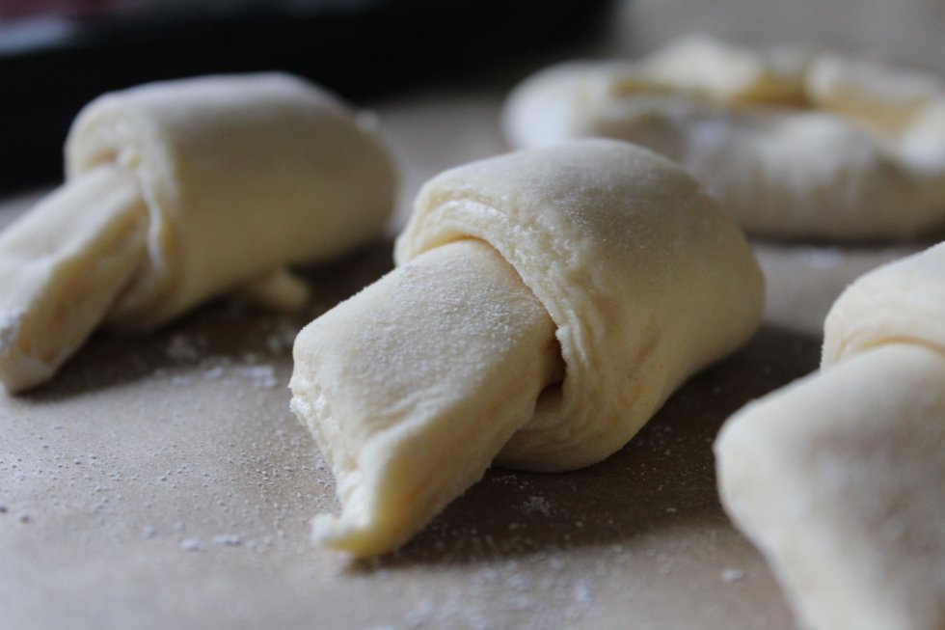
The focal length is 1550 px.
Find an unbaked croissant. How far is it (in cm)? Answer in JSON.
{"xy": [518, 329], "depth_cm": 24.7}
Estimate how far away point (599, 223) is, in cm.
25.5
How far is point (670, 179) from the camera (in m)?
0.27
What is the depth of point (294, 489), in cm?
25.4
